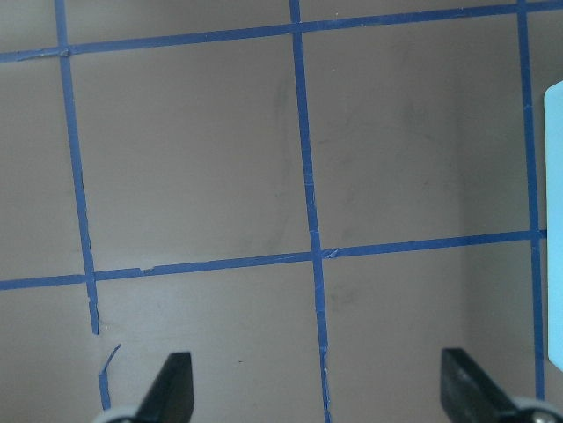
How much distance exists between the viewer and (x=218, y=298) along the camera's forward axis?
0.44 meters

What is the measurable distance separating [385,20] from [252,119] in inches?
6.72

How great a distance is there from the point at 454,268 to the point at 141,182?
1.143 feet

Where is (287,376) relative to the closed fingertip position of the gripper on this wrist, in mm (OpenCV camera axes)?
(-10, 125, 289)

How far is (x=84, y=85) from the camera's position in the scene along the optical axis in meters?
0.42

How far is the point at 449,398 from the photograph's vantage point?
0.452 feet

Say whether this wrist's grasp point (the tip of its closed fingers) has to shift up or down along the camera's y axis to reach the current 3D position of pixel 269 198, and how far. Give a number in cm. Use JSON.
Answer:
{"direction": "up", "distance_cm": 7.1}

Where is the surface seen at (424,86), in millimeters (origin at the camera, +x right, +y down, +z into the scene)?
(144, -128, 426)

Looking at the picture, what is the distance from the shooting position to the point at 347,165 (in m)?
0.43

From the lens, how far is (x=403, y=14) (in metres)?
0.42

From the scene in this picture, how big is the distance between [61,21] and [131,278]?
0.908ft

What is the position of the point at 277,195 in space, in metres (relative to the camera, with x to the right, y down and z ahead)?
(-0.010, -0.014, 0.433)

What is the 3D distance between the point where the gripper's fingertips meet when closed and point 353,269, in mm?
287

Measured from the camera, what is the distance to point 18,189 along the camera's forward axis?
0.43 metres

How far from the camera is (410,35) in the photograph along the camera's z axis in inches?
16.59

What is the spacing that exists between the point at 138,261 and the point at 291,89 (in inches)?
9.63

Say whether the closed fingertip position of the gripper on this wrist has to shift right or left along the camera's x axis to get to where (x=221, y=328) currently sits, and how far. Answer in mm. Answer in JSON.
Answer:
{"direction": "left", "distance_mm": 82}

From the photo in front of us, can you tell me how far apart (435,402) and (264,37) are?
0.44 m

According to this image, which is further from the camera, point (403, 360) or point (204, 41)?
point (403, 360)

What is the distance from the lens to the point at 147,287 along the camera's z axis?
43.9 cm

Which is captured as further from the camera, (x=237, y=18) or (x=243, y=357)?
(x=243, y=357)

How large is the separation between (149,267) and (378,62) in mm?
325

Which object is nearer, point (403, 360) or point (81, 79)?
point (81, 79)

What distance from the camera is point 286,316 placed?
0.44 meters

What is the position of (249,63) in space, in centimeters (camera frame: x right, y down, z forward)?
(-3.9, -15.0, 42.2)
